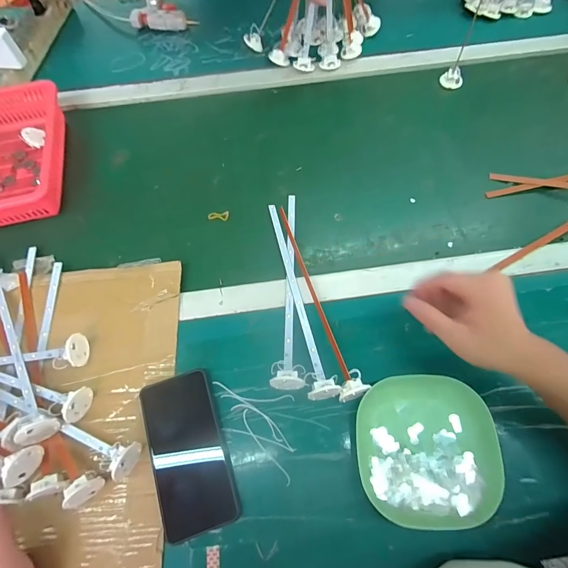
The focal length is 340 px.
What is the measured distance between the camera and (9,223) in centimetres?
54.3

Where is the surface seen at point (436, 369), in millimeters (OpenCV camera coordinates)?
(188, 107, 414)

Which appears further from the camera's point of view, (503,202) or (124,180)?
(124,180)

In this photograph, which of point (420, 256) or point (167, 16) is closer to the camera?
point (420, 256)

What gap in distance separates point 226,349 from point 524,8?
2.936 feet

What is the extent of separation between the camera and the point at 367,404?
1.221 feet

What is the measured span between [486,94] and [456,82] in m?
0.060

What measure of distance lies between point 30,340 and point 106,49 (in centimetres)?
67.8

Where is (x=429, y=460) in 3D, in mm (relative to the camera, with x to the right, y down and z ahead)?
(158, 192, 361)

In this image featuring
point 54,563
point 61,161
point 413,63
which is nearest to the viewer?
point 54,563

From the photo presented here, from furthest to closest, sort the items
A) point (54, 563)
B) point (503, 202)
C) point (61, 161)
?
point (61, 161) → point (503, 202) → point (54, 563)

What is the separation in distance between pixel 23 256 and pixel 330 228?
0.442 meters

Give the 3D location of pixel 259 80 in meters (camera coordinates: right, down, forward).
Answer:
(-0.044, -0.377, 0.659)

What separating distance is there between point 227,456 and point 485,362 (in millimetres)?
288

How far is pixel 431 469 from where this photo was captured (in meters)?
0.356

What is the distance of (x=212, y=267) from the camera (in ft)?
1.615

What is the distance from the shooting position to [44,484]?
1.173 ft

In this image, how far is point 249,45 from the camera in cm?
67.8

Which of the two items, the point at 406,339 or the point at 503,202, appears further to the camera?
the point at 503,202

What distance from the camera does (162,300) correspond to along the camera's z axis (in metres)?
0.461

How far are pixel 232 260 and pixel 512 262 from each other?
15.12 inches

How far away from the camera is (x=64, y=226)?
0.547m

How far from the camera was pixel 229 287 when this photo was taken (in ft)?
1.551
